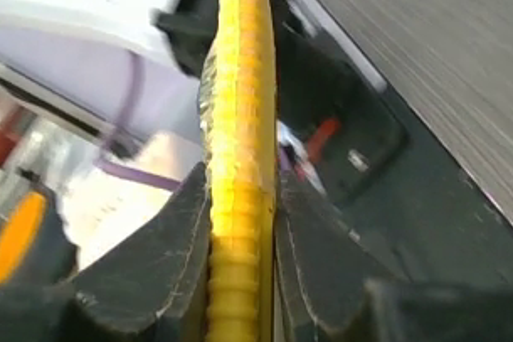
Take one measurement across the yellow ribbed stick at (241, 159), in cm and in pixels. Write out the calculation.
Actual span ≈ 1.2 cm
Opposite edges: (207, 159), (276, 160)
Span in pixels = √((276 - 207)² + (160 - 159)²) = 69 px
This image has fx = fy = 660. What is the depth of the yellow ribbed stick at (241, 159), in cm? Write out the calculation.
Depth = focal length · actual span / span in pixels = 660 · 1.2 / 69 = 11.5 cm
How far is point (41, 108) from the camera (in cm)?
77.8
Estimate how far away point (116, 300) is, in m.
0.076
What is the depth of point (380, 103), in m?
0.460
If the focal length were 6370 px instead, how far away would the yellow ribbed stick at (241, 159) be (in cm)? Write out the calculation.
Depth = focal length · actual span / span in pixels = 6370 · 1.2 / 69 = 110.8 cm
